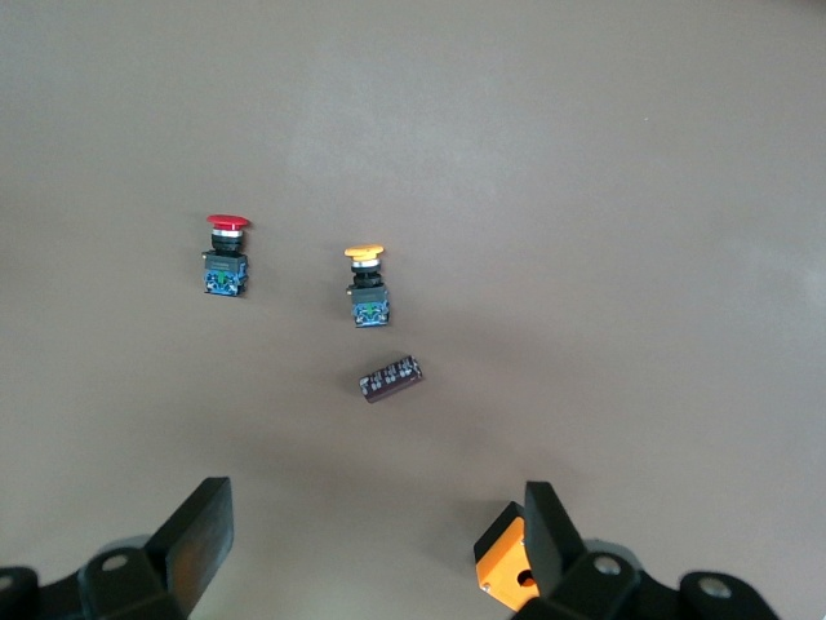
Which way, and how far, should the hand shift sideways to be centered on the red-capped button located at (227, 256)? Give it in centimeters. left 17.3
The orange box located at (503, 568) sits on which side of the fingers, left or right? right
Can you confirm the orange-yellow-capped button located at (367, 282) lies to the right of the end effector? Return a boolean. False
Can you tell me the distance from the gripper's fingers to the dark block? Give it in centimeters. 35.5
For pointing straight at the red-capped button located at (227, 256), is the needed shift up or down in the camera frame? up
How far must the jaws travel forward to reach the level of the red-capped button located at (227, 256)? Give it in centimeters. 34.4
